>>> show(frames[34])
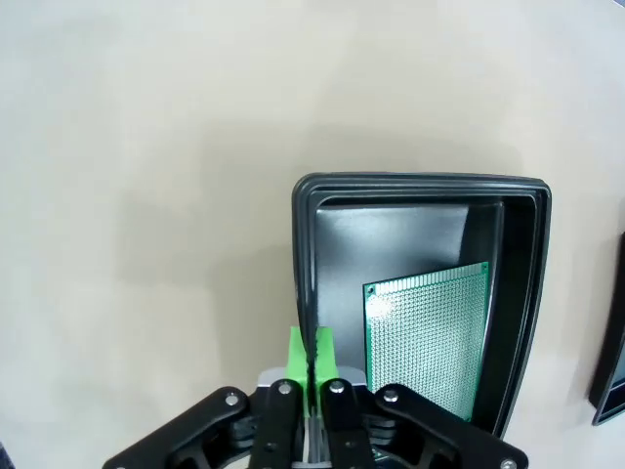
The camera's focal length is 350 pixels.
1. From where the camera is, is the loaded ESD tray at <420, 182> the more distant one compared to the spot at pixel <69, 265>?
No
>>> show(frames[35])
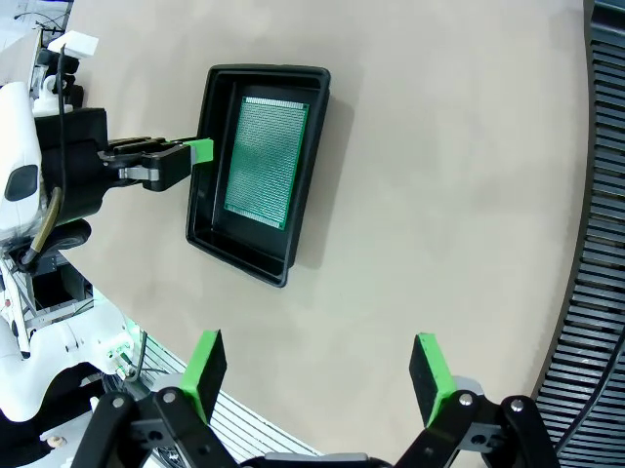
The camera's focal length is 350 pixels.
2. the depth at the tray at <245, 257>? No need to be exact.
Along the camera's viewing axis, the tray at <245, 257> is 337 millimeters out.
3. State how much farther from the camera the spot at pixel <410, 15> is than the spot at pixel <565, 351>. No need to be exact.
The extra depth of the spot at pixel <410, 15> over the spot at pixel <565, 351> is 32 millimeters.
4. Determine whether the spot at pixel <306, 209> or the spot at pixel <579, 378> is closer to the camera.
Weighing the spot at pixel <306, 209> against the spot at pixel <579, 378> for camera distance, the nearer is the spot at pixel <579, 378>.
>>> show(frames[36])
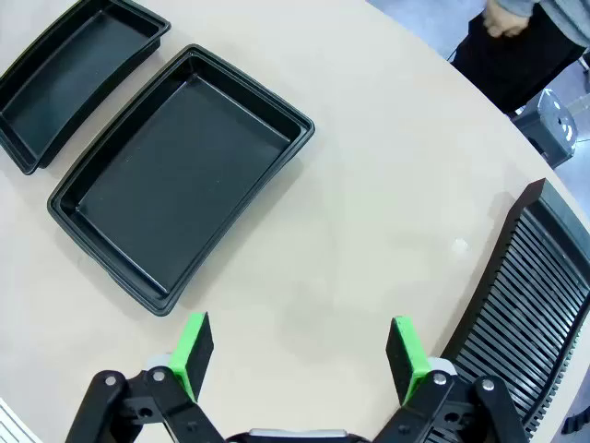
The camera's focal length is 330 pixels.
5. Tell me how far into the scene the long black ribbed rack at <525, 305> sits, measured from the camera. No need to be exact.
From the lens, the long black ribbed rack at <525, 305> is about 272 millimeters away.
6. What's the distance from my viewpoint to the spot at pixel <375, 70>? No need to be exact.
The camera depth at the spot at pixel <375, 70> is 311 millimeters.
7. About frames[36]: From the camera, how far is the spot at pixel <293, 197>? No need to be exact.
The depth of the spot at pixel <293, 197> is 275 millimeters.
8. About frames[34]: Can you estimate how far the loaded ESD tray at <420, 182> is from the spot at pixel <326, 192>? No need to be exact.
The 3D distance between the spot at pixel <326, 192> and the loaded ESD tray at <420, 182> comes to 37 millimeters.
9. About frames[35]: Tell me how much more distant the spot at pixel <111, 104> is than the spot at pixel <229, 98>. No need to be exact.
Behind the spot at pixel <229, 98>, at a greater camera distance, sits the spot at pixel <111, 104>, by 120 millimeters.
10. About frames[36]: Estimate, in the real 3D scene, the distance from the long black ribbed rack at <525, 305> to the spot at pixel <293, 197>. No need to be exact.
The 3D distance between the long black ribbed rack at <525, 305> and the spot at pixel <293, 197> comes to 259 millimeters.
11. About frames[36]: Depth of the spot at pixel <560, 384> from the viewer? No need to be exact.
The distance from the camera to the spot at pixel <560, 384> comes out to 292 millimeters.
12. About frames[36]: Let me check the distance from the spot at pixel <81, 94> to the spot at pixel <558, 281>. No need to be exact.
Between the spot at pixel <81, 94> and the spot at pixel <558, 281>, the distance is 542 millimeters.
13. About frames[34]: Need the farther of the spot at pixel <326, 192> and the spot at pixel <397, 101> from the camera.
Of the spot at pixel <326, 192> and the spot at pixel <397, 101>, the more distant from the viewpoint is the spot at pixel <397, 101>.
